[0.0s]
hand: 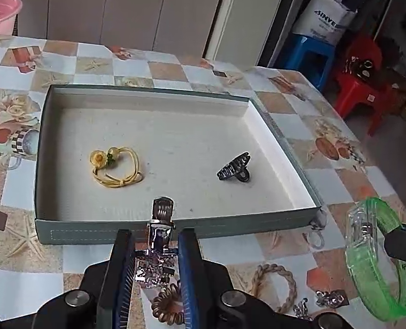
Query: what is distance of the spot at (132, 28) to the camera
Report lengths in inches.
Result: about 59.4 inches
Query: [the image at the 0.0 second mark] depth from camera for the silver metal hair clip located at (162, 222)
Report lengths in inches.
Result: about 5.3 inches
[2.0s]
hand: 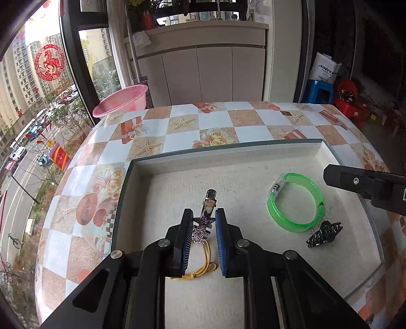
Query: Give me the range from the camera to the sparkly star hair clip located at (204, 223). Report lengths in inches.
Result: about 5.0 inches
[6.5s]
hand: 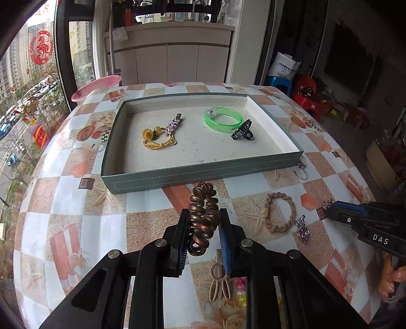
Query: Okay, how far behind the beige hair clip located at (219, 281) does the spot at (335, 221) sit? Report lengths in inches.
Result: about 2.0 inches
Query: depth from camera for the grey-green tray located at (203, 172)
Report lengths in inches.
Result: about 7.3 inches
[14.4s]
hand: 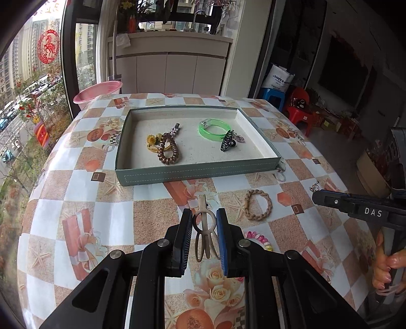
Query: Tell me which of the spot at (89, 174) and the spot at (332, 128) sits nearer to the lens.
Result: the spot at (89, 174)
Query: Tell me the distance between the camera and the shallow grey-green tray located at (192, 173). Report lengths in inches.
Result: about 9.5 inches
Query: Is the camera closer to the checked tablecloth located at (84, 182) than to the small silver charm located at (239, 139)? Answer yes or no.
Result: yes
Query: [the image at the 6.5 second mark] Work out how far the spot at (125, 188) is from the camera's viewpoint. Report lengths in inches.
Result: about 6.8 inches
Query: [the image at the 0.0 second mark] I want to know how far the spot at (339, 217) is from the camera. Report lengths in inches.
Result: about 15.2 inches
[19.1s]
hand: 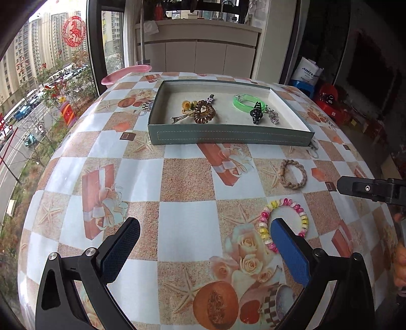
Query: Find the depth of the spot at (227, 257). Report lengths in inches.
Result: about 5.3 inches
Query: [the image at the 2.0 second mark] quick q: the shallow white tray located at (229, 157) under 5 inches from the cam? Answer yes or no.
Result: no
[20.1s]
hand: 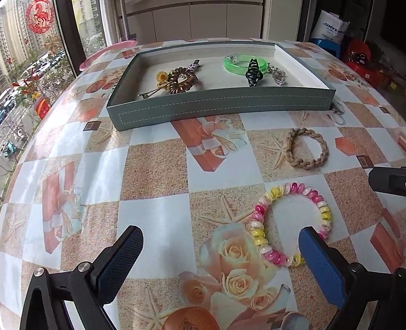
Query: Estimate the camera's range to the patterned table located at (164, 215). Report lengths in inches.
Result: about 5.6 inches
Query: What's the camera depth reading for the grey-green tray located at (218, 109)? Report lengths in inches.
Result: about 8.1 inches
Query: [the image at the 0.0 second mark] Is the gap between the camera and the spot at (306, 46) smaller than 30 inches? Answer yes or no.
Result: no
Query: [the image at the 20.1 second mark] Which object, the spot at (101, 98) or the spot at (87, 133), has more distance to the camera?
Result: the spot at (101, 98)
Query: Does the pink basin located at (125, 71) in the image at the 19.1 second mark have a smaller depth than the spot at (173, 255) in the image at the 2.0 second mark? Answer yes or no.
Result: no
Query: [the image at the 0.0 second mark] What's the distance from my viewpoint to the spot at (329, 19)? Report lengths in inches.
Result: about 60.8 inches
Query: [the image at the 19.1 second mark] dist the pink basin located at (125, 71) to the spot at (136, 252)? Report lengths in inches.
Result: about 53.1 inches
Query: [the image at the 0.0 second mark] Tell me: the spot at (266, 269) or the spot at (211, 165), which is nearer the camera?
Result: the spot at (266, 269)
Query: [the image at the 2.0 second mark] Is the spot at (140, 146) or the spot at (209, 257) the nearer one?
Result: the spot at (209, 257)
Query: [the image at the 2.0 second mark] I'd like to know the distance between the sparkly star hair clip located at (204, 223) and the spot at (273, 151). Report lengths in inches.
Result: about 5.6 inches
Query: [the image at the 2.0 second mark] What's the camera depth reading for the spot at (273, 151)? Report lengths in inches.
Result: about 8.0 inches
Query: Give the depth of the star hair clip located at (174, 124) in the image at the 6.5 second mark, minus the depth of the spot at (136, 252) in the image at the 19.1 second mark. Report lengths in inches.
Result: 5.0 inches
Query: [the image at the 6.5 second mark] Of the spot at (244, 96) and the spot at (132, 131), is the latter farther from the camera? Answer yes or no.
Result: no
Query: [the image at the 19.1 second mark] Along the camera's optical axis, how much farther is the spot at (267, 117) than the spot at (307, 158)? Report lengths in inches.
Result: about 2.5 inches
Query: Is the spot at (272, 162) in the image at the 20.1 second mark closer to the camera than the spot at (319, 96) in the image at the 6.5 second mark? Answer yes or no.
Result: yes
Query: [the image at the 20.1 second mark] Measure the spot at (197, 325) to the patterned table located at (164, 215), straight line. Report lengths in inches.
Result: about 3.4 inches
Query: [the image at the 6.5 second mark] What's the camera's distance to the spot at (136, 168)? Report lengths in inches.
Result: about 8.0 inches
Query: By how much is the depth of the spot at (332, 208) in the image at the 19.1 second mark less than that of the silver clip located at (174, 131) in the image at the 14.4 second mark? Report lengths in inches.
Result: 5.6 inches
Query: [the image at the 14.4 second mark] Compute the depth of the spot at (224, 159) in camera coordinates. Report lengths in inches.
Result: about 11.5 inches
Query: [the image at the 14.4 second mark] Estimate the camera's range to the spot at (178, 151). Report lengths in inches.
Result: about 11.3 inches
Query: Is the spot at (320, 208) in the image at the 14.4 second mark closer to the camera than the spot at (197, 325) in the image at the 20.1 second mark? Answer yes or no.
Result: no
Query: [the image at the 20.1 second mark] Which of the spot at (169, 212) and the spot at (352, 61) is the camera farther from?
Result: the spot at (352, 61)
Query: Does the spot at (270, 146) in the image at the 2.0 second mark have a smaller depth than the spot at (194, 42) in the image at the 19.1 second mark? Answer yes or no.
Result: yes
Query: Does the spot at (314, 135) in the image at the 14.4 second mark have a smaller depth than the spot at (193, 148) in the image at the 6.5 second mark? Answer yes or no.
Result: no
